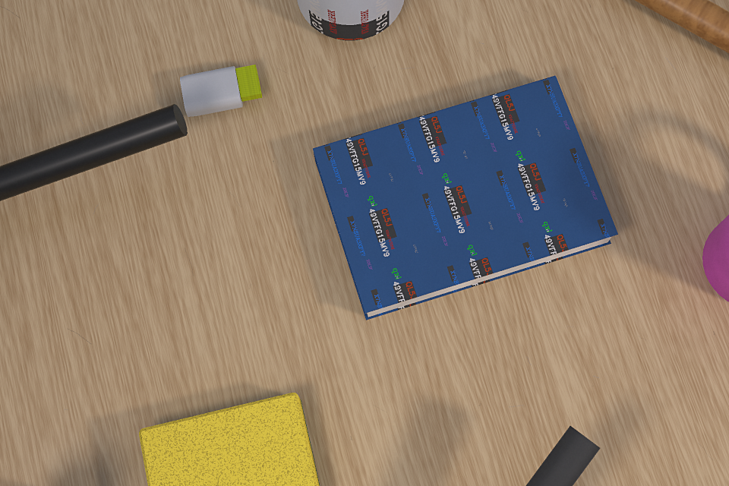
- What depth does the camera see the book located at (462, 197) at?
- 29 inches.
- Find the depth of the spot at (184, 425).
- 27 inches.
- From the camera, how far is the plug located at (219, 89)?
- 30 inches.
